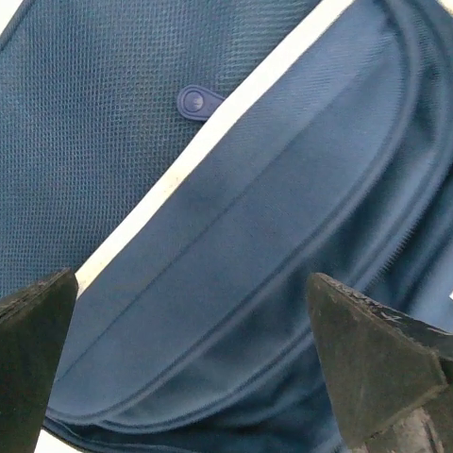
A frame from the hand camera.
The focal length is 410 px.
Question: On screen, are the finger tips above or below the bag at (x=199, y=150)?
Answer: Below

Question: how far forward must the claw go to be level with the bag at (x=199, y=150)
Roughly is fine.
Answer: 5 cm

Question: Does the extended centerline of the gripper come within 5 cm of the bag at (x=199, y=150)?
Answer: Yes

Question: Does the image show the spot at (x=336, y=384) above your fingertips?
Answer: No

